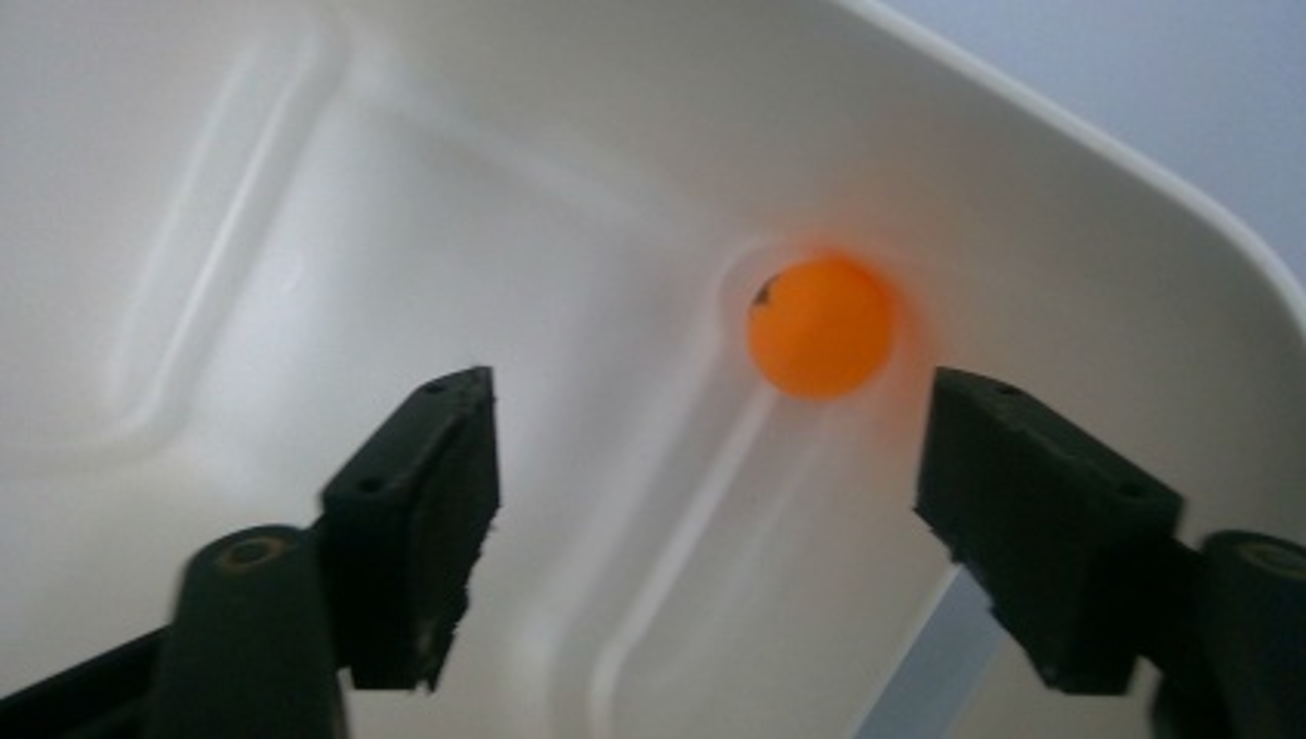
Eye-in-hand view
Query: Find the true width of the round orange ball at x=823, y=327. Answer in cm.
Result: About 4.5 cm.
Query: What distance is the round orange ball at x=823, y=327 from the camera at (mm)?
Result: The depth is 213 mm.
